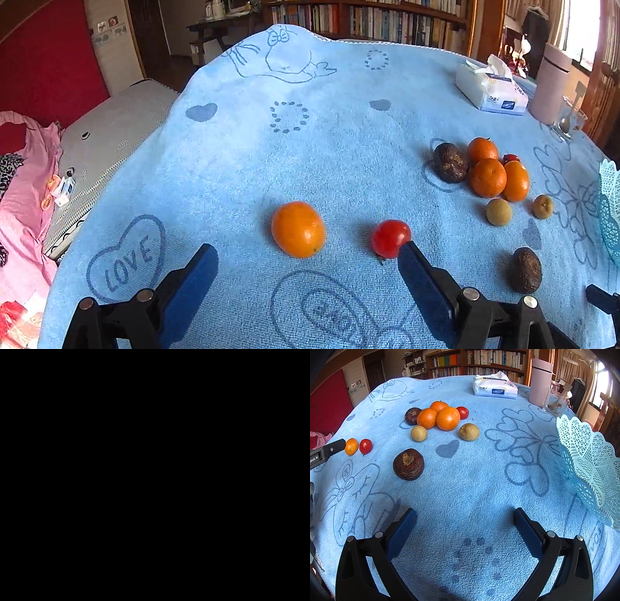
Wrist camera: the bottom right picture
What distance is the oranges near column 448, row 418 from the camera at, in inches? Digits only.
6.6
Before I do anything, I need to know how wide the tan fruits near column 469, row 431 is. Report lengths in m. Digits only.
0.027
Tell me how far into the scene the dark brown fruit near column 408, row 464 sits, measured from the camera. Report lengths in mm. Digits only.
124
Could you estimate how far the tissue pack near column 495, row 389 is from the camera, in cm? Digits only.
25.4
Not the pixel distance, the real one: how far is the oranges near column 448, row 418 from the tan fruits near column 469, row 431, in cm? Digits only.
4.5
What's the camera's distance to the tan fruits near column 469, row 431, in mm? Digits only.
152
